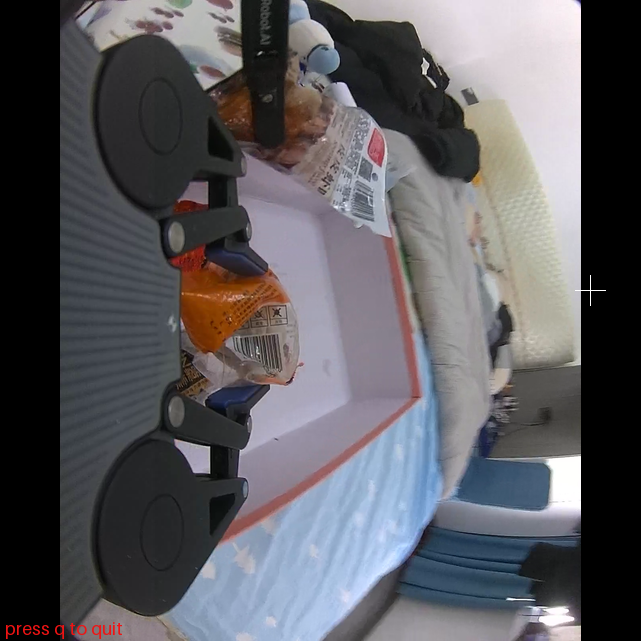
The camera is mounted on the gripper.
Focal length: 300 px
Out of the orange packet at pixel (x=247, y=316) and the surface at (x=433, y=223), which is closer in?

orange packet at pixel (x=247, y=316)

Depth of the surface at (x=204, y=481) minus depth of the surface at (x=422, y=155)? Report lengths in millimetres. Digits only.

-607

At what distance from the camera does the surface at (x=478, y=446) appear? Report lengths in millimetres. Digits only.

1500

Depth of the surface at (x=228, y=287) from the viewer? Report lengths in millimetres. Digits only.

113

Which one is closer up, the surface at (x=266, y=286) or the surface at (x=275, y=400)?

surface at (x=266, y=286)

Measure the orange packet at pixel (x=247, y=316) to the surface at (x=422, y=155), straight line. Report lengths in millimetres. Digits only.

758

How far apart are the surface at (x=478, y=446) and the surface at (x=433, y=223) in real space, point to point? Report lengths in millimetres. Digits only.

1413

